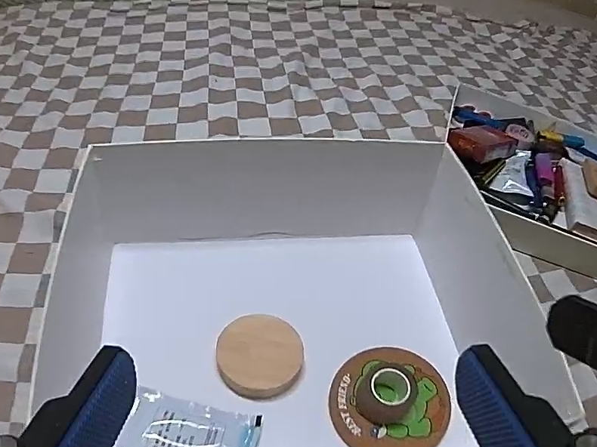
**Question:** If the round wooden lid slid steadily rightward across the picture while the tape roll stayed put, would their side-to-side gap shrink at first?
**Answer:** yes

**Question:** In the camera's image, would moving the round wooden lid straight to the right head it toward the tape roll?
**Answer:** yes

